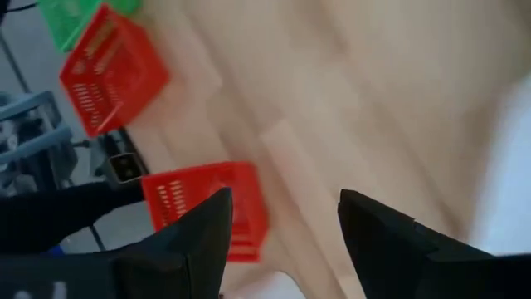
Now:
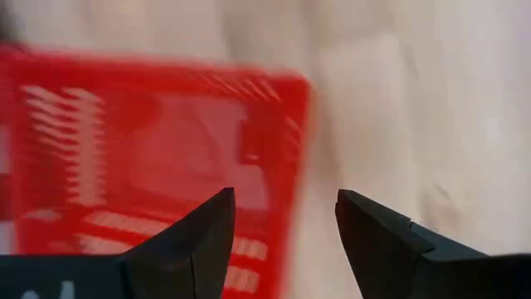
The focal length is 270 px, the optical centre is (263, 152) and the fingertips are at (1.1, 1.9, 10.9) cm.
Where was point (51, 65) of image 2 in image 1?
[162, 177]
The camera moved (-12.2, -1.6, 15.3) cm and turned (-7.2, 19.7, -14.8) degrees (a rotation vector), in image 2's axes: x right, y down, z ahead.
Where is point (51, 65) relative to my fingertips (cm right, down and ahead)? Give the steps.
In image 1: (162, 177)
Lens distortion: small, but the point shifts too little to triangulate reliably
Estimated depth ~ 15.9 cm
Right of the camera ~ -12.7 cm
Down from the camera ~ -5.2 cm
From the fingertips = (right, down, depth) - fingertips = (-12.7, -5.2, 15.9) - (1.1, 1.9, 10.9) = (-13.8, -7.1, 5.0) cm
Between the fingers? no
